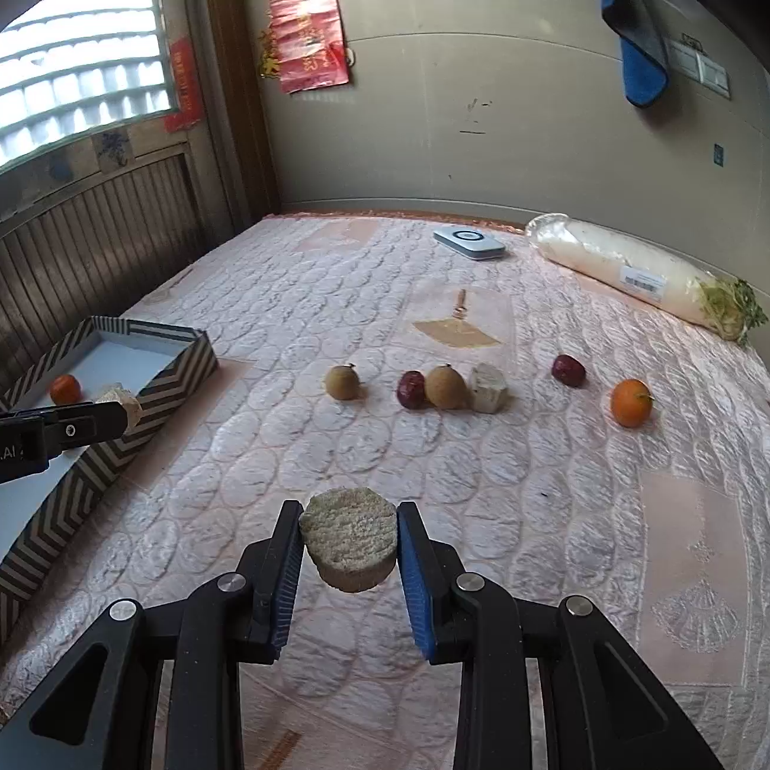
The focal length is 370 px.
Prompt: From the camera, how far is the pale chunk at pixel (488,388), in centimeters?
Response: about 21.5 centimeters

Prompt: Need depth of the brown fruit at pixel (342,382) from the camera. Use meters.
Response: about 0.237 meters

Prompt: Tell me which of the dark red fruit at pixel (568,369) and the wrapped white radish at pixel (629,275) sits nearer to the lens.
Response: the dark red fruit

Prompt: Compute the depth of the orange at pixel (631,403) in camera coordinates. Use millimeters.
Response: about 184 millimeters

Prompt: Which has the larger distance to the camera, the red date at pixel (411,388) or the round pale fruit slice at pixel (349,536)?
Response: the red date

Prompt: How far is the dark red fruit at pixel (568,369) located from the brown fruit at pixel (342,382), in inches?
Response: about 6.5 inches

